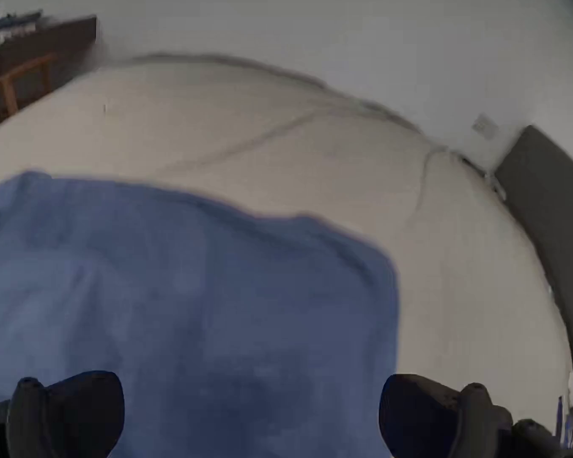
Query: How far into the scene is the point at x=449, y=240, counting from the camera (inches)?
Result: 14.6
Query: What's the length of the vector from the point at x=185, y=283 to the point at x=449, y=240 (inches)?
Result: 16.6
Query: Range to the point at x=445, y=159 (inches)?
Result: 32.9
